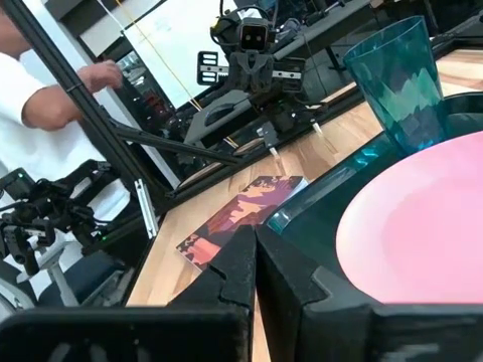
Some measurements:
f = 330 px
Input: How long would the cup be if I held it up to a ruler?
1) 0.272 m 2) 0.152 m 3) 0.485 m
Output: 2)
